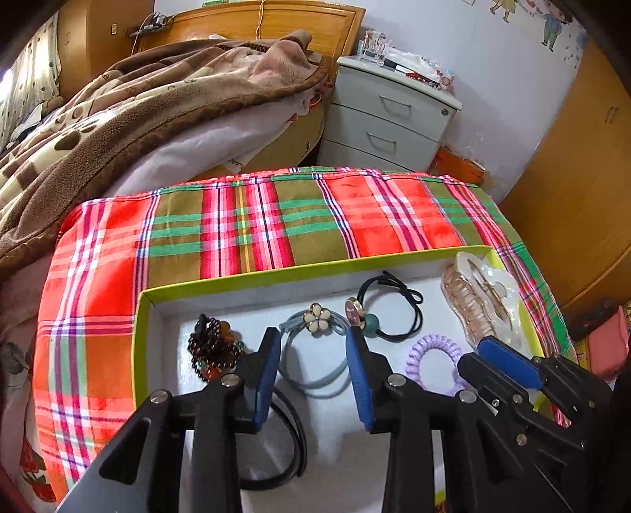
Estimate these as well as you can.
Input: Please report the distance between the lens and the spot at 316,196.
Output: 21.2 cm
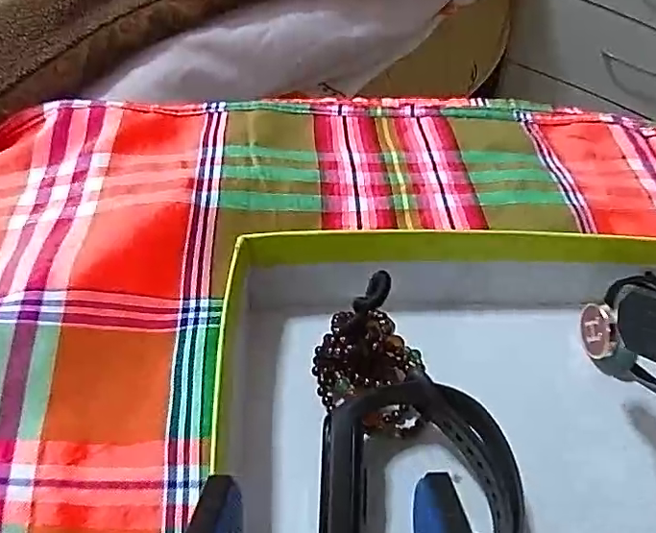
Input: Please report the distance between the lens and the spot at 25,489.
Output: 14.9 cm
